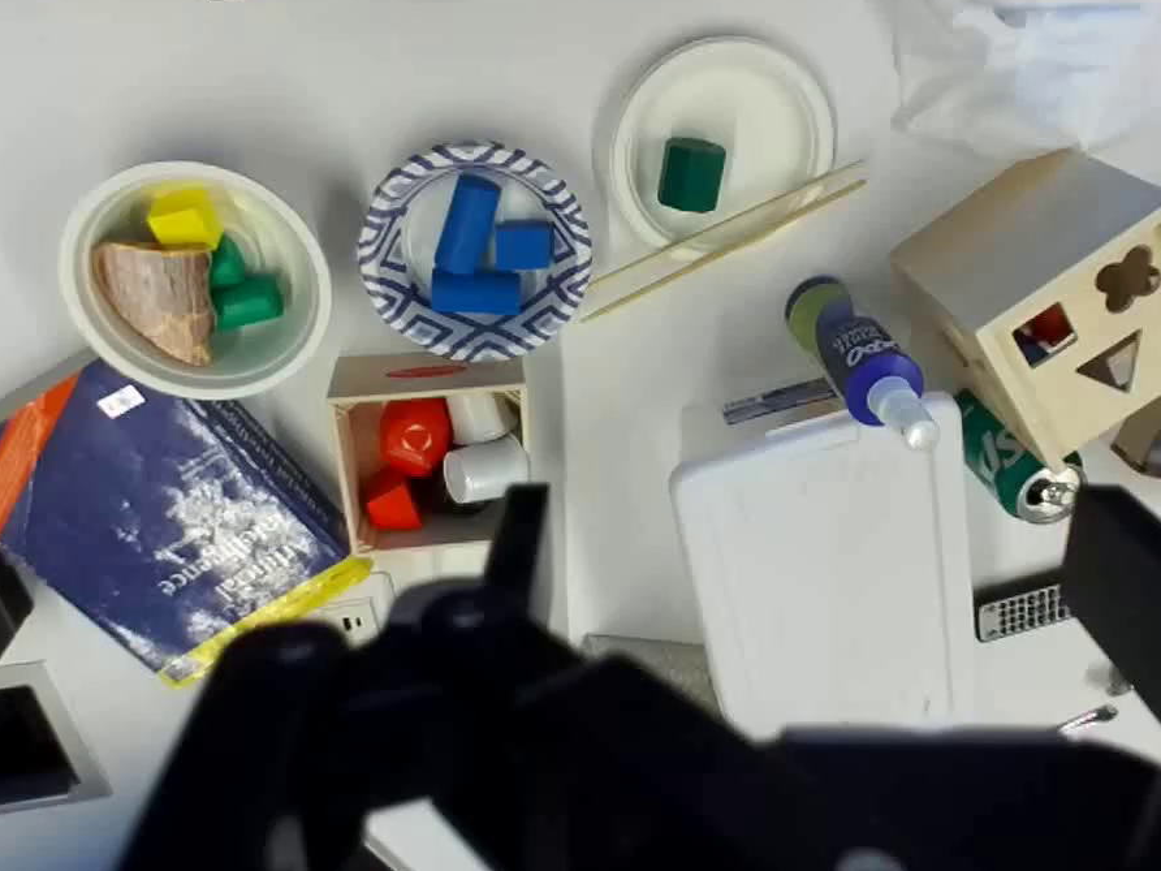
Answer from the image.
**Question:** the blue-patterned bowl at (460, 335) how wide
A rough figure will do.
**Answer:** 150 mm.

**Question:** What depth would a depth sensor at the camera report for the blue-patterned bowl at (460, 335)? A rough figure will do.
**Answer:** 656 mm.

